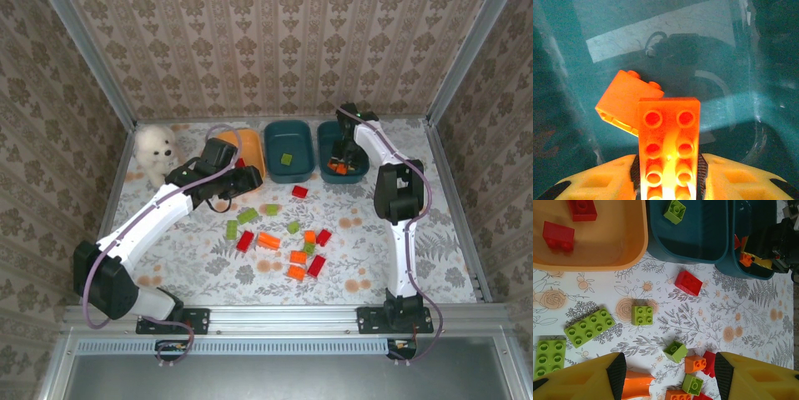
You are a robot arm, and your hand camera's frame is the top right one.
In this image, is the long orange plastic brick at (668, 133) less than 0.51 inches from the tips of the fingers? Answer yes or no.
no
